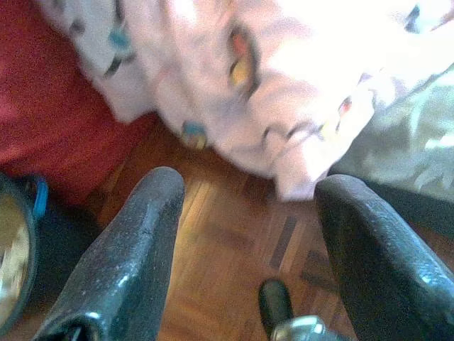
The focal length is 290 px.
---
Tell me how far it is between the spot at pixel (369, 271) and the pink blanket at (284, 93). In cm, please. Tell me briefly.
Around 20.9 cm, point to point.

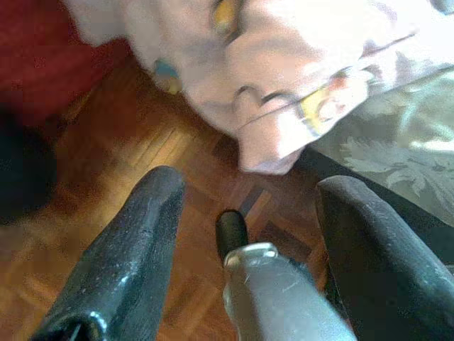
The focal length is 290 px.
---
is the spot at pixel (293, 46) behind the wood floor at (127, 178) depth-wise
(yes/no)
No

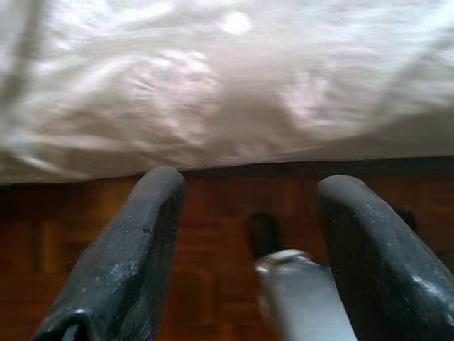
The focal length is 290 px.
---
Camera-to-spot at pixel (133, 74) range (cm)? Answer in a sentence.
The depth is 29.2 cm.

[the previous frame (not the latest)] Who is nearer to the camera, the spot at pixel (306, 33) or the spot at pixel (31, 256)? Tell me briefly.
the spot at pixel (306, 33)

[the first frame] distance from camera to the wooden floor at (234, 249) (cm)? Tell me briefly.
Somewhere near 65.8 cm.

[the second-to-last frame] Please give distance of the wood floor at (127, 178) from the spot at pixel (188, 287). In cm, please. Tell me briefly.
Roughly 28.4 cm.

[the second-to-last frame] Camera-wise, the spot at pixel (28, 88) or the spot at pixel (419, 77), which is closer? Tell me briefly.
The spot at pixel (419, 77).

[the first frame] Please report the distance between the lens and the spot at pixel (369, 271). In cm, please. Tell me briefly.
About 6.7 cm.

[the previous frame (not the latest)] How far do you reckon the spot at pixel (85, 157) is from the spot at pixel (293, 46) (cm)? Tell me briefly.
~58.8 cm

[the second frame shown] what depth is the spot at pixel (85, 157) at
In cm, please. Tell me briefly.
Roughly 64.9 cm from the viewpoint.

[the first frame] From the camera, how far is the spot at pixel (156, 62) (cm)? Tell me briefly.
Depth: 34.0 cm.

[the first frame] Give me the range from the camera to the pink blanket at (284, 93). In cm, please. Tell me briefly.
25.4 cm.

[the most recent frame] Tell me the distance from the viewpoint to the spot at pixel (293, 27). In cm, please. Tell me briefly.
About 27.4 cm.

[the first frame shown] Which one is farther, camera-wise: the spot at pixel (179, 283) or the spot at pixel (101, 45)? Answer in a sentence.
I'd go with the spot at pixel (179, 283).

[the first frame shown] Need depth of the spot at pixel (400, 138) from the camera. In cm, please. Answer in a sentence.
I'd say 32.0 cm.

